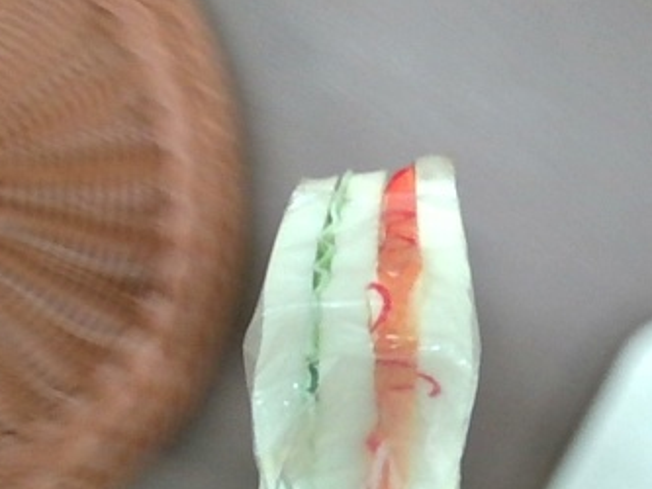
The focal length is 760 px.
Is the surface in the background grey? Yes, it is grey.
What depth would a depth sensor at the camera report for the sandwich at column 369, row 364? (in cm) Approx. 16.0 centimeters.
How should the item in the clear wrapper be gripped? Grip it gently so that it doesn't get squashed and the wrapper doesn't tear.
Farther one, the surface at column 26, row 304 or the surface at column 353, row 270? The surface at column 26, row 304.
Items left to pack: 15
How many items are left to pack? There are 15 items left to pack.
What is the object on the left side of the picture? A brown woven basket
